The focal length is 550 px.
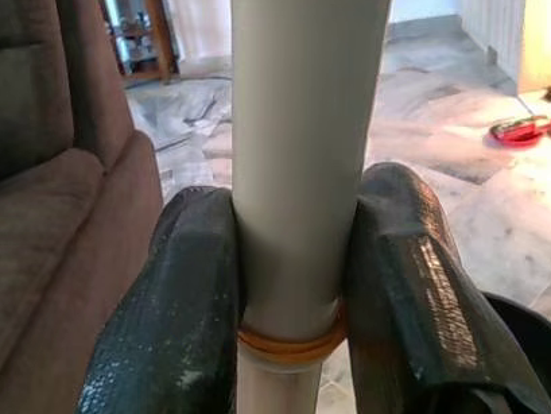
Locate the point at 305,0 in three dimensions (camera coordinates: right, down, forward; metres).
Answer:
(0.003, -0.024, 0.063)

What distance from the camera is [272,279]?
90 millimetres

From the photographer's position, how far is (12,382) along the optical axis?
0.576 m

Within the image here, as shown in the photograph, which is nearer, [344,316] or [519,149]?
[344,316]

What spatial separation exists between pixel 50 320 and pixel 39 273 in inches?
2.68

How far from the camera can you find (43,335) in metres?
0.657

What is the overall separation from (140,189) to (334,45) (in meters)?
0.982

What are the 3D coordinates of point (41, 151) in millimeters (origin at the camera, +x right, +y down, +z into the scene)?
(-362, -85, 830)

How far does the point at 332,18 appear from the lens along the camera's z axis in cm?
6.5

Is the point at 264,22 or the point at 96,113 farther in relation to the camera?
the point at 96,113

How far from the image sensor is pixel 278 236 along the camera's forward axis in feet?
0.277

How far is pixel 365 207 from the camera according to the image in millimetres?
92

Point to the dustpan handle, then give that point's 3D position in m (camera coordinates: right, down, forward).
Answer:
[305,61], at (0.004, -0.018, 0.068)

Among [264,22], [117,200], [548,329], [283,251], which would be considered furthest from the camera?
[117,200]

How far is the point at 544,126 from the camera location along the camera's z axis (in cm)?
170.0

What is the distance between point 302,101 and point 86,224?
2.681 feet

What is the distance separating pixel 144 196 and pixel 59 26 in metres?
0.336

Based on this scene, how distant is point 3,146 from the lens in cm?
80.7
